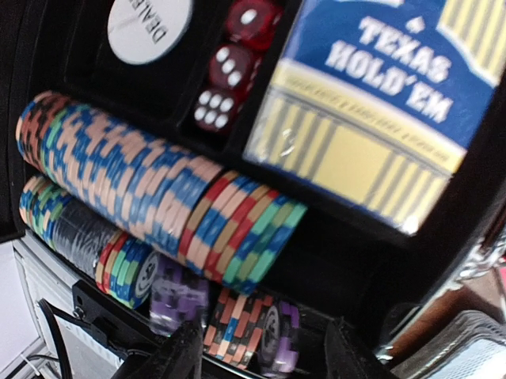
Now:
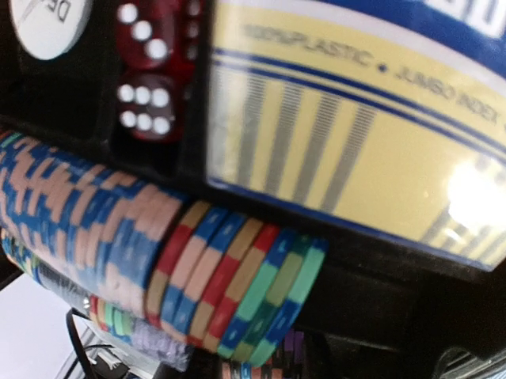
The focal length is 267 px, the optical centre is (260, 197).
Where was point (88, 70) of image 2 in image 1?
[160, 80]
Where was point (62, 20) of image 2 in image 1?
[155, 41]
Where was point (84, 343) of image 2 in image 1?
[31, 351]
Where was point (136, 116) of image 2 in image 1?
[205, 113]
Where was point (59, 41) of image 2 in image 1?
[145, 54]
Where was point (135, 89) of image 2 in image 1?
[211, 97]
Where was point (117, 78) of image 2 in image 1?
[198, 89]
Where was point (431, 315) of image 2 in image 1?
[375, 290]
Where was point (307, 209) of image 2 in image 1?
[298, 177]
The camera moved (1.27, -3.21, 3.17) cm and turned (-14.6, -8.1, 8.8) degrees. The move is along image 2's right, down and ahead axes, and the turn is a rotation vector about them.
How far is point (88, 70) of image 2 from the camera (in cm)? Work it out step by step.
In image 1: (160, 80)
Lens distortion: too large to triangulate
Depth by eye ≈ 6.2 cm
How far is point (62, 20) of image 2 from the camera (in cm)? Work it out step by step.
In image 1: (155, 41)
Lens distortion: too large to triangulate
Depth by eye ≈ 5.0 cm
